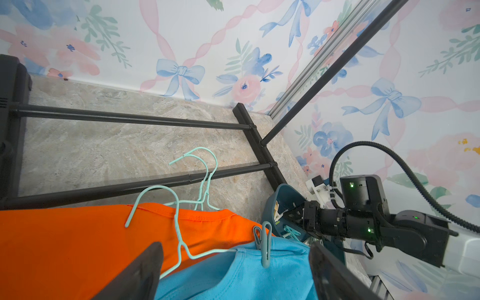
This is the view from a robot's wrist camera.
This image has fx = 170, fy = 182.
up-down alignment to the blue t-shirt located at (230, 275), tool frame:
Down: 0.12 m.
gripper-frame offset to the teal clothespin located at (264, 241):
Right: 0.04 m / down: 0.14 m / forward: 0.11 m.
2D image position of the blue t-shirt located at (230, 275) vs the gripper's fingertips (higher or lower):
Lower.
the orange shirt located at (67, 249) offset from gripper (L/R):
Left: 0.15 m.
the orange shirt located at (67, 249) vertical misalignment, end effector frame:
Down: 0.05 m.
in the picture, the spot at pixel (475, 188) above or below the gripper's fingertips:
Above.
